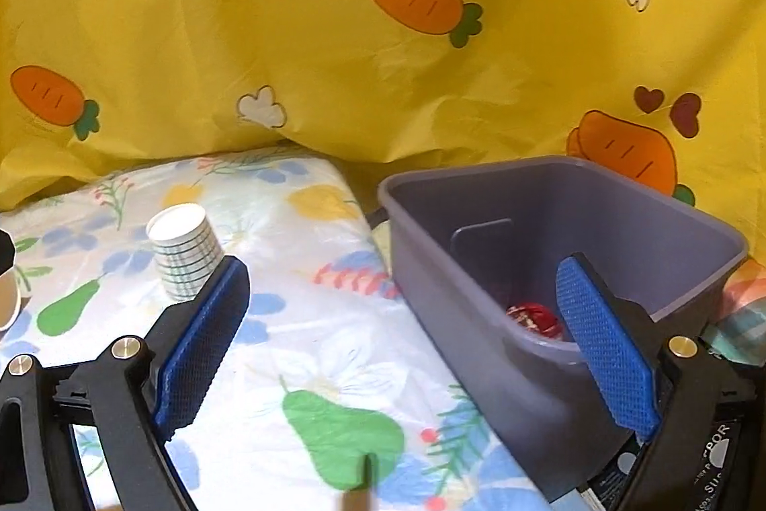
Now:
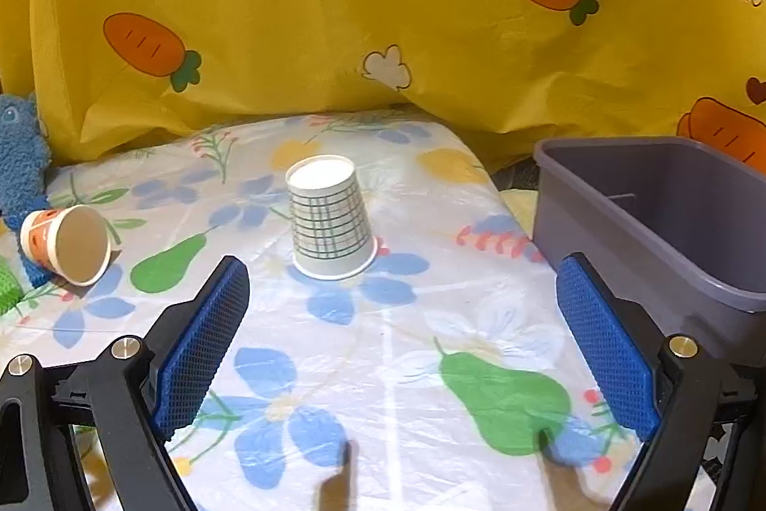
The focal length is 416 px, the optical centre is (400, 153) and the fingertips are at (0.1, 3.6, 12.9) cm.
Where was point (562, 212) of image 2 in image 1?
[405, 248]
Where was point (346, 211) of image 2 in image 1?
[199, 258]
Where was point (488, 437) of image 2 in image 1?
[322, 472]
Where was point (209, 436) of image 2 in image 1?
[93, 461]
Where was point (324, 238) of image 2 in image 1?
[184, 283]
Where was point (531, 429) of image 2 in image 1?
[364, 466]
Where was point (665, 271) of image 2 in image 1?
[478, 315]
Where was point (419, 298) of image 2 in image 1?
[272, 337]
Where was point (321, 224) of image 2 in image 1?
[178, 270]
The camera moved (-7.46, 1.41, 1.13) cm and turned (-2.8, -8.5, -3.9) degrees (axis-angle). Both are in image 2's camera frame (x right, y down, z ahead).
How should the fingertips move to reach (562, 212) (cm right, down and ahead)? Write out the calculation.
Same point in image 1: (405, 248)
Lens distortion: too large to triangulate
Depth by eye ≈ 28.3 cm
Right of the camera ≈ 11.7 cm
Down from the camera ≈ 4.3 cm
Offset = (right, down, depth) - fingertips = (11.7, 4.3, 28.3) - (0.1, 3.6, 12.9) = (11.6, 0.7, 15.4) cm
Between the fingers? no
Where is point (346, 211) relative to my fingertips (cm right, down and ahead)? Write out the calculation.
Same point in image 1: (199, 258)
Lens distortion: too large to triangulate
Depth by eye ≈ 29.1 cm
Right of the camera ≈ -3.9 cm
Down from the camera ≈ 4.2 cm
Offset = (right, down, depth) - fingertips = (-3.9, 4.2, 29.1) - (0.1, 3.6, 12.9) = (-4.0, 0.6, 16.2) cm
Between the fingers? no
